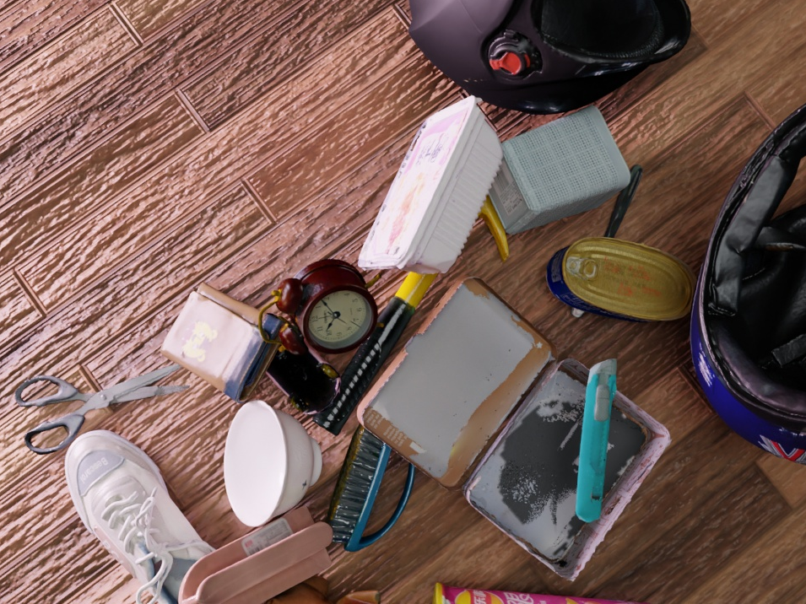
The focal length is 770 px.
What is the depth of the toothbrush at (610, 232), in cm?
82.3
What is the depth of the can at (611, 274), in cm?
78.5
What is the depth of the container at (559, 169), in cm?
77.9
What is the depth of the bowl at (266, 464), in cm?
75.6
